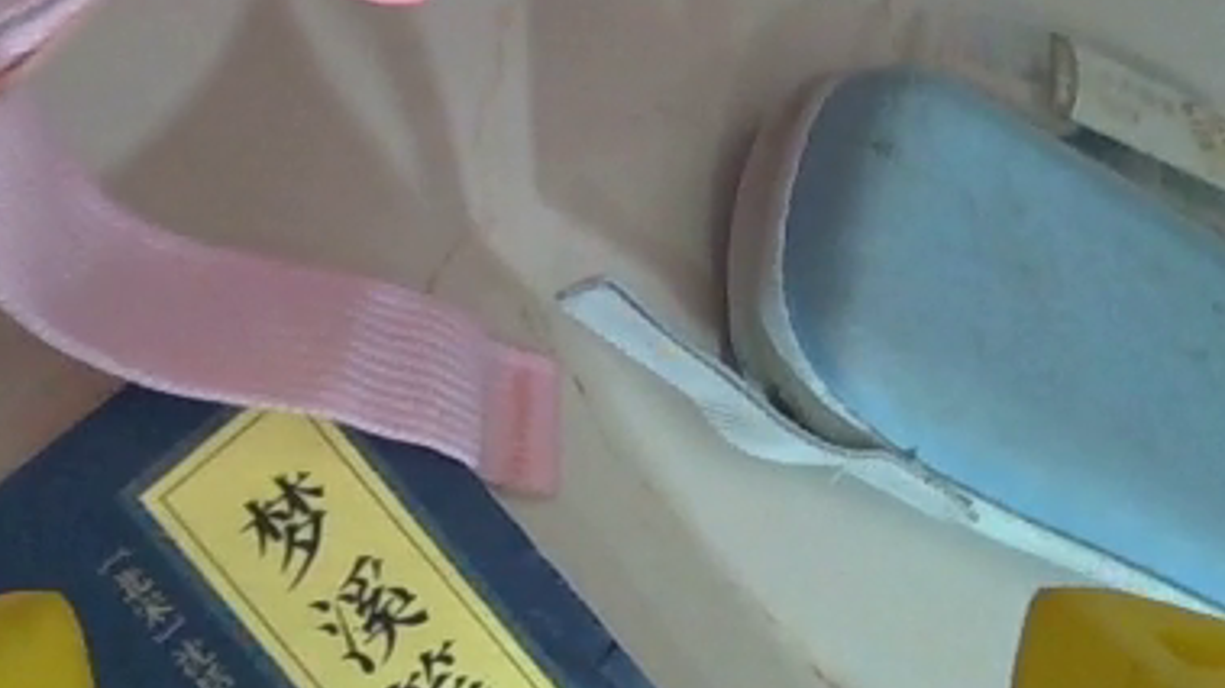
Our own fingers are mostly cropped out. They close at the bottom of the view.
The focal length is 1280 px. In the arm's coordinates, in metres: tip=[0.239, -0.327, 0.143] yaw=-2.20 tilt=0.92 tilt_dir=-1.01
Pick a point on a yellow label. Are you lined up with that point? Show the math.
Yellow label: at (399, 667)
Spot straight below the gripper: (216, 680)
Offset right in the picture ~ 0.028 m
Offset up in the picture ~ 0.002 m
Picture right, in the arm's axes = (cos(yaw), sin(yaw)) = (cos(-2.20), sin(-2.20)) = (-0.589, -0.808)
Picture up, in the arm's axes = (-sin(yaw), cos(yaw)) = (0.808, -0.589)
Move = offset right * picture right + offset up * picture up = 0.028 * (-0.589, -0.808) + 0.002 * (0.808, -0.589) = (-0.015, -0.024) m
New position = tip + move = (0.239, -0.327) + (-0.015, -0.024) = (0.224, -0.351) m
Length of the move = sqrt((-0.015)**2 + (-0.024)**2) = 0.028 m
Lined up (within 0.02 m)? 0.028 >= 0.02, so no
